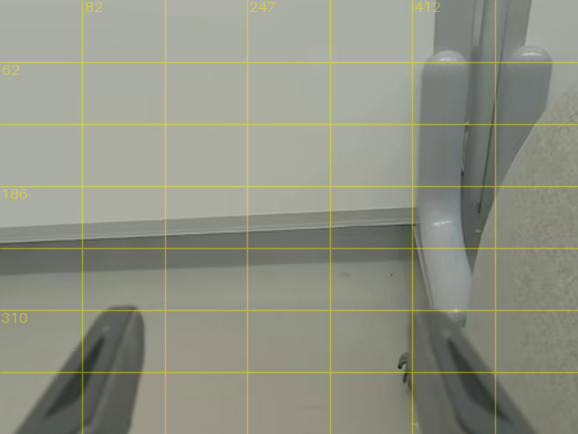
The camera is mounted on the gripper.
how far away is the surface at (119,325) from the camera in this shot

The estimated depth of the surface at (119,325) from the camera is 10.1 centimetres.

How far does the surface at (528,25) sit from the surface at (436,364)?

The vector from the surface at (436,364) to the surface at (528,25) has a length of 54.2 centimetres.

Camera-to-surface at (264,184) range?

From where the picture was taken, the surface at (264,184) is about 67.3 centimetres away.

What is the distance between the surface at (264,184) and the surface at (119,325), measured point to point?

The distance from the surface at (264,184) to the surface at (119,325) is 57.3 centimetres.

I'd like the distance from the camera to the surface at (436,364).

In this image, the depth of the surface at (436,364) is roughly 9.7 centimetres.

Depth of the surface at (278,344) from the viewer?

In this image, the depth of the surface at (278,344) is roughly 63.9 centimetres.

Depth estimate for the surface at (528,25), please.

From where the picture was taken, the surface at (528,25) is about 57.8 centimetres away.

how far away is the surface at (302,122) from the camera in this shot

Looking through the camera, the surface at (302,122) is about 63.4 centimetres away.

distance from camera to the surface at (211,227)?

The depth of the surface at (211,227) is 70.4 centimetres.

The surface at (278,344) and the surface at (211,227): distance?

The vector from the surface at (278,344) to the surface at (211,227) has a length of 14.8 centimetres.

